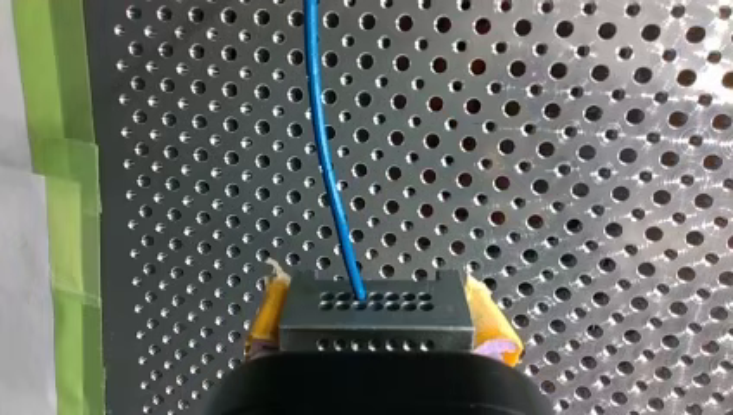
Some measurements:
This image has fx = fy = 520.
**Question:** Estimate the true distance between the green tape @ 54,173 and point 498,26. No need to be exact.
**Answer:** 29 cm.

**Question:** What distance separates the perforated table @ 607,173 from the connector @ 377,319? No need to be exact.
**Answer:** 22 cm.

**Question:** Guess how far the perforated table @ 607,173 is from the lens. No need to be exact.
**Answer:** 28 cm.

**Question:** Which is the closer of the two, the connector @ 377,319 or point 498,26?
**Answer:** The connector @ 377,319.

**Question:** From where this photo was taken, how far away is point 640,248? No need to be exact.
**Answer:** 28 cm.

